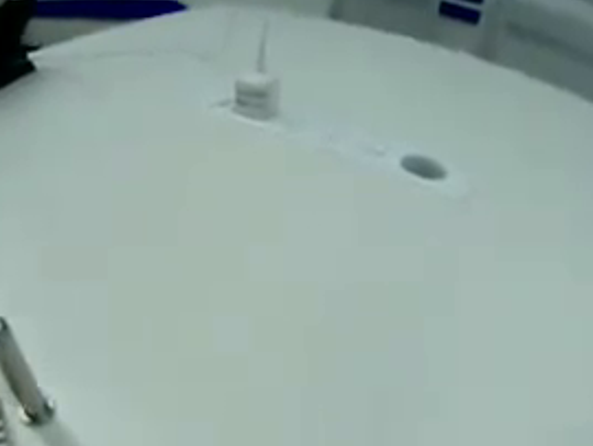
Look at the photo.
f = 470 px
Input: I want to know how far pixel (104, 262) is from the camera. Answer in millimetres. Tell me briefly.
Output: The estimated depth of pixel (104, 262) from the camera is 254 mm.
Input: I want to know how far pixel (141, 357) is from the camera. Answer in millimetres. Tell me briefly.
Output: The estimated depth of pixel (141, 357) from the camera is 202 mm.
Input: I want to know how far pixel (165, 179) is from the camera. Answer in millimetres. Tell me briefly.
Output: The estimated depth of pixel (165, 179) from the camera is 336 mm.
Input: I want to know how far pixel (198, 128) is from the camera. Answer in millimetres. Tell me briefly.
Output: The estimated depth of pixel (198, 128) from the camera is 416 mm.
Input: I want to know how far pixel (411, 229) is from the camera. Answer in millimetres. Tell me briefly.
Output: The estimated depth of pixel (411, 229) from the camera is 310 mm.
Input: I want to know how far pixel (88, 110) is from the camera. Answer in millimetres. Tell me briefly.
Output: The estimated depth of pixel (88, 110) from the camera is 446 mm.
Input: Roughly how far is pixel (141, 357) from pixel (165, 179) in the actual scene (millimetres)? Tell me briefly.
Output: The real-world distance between pixel (141, 357) and pixel (165, 179) is approximately 168 mm.
